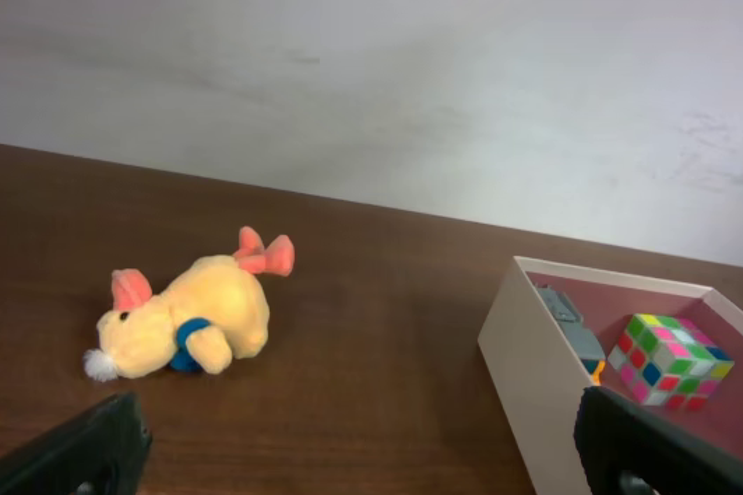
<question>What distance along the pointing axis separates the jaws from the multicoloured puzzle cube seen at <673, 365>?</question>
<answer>8.3 inches</answer>
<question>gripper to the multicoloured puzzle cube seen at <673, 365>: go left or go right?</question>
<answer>right</answer>
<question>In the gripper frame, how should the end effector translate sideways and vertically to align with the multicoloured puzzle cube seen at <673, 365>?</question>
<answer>9.7 inches right, 6.5 inches down</answer>
